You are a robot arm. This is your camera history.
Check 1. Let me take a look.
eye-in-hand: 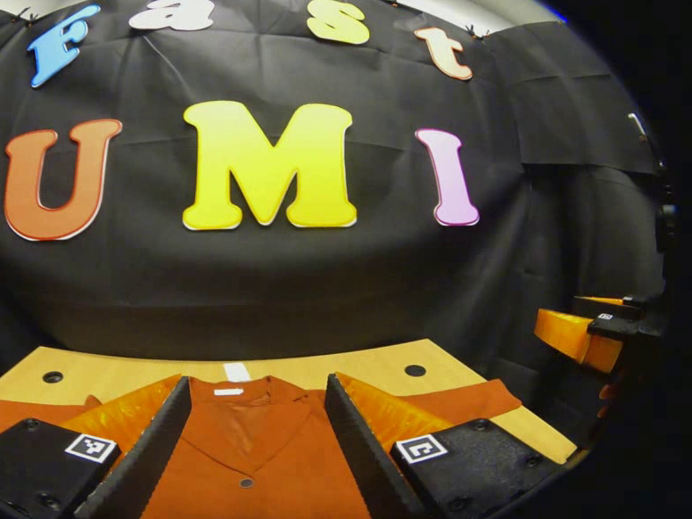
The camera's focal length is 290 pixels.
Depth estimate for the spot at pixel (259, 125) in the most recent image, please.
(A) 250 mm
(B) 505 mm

B

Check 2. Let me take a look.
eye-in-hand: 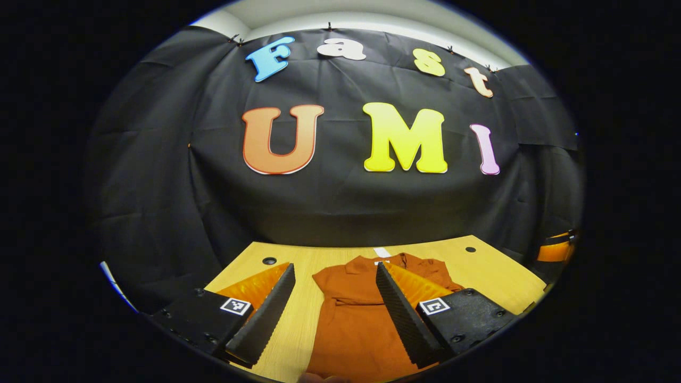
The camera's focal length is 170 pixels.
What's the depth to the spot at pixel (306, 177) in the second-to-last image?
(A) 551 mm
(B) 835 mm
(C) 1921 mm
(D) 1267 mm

A

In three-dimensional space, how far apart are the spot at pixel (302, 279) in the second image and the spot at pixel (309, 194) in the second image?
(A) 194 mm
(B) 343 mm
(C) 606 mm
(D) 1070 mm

B

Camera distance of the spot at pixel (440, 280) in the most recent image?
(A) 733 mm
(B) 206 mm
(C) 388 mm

C

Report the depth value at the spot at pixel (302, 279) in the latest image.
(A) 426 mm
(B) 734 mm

A

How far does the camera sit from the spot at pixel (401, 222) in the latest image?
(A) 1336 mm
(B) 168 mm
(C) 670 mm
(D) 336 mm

C

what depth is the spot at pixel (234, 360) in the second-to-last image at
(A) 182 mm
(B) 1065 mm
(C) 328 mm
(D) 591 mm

D

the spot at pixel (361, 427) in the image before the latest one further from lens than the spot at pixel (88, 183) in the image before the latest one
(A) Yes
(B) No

B

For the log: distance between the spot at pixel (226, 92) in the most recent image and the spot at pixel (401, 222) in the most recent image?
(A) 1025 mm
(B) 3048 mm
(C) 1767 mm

A

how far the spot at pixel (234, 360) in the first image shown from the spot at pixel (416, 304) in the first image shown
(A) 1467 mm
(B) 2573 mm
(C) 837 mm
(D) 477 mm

D

